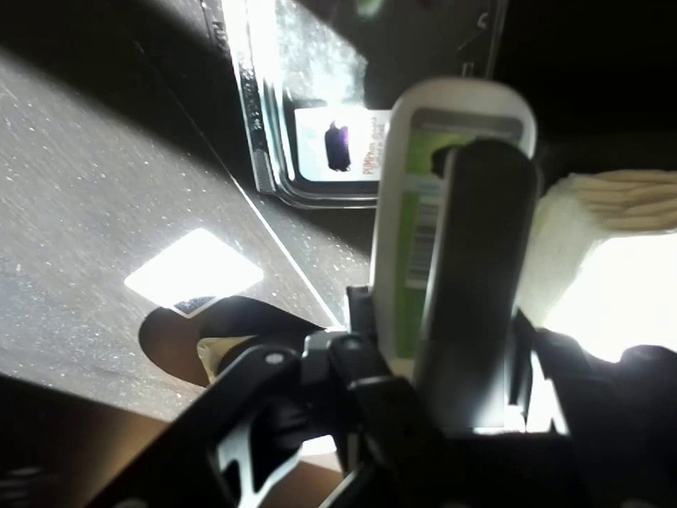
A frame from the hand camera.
The distance from the camera to the surface at (135,424) is 0.58 m.
The surface at (647,195) lies at a distance from the surface at (362,25) of about 0.17 m.
Comparing the surface at (65,433) and the surface at (142,154), the smaller distance from the camera belongs to the surface at (142,154).
Of the two, the surface at (226,398) and the surface at (163,415), the one nearest the camera is the surface at (226,398).
In this image, the depth of the surface at (647,195) is roughly 0.27 m.
The camera is separated from the surface at (362,25) by 0.26 m.
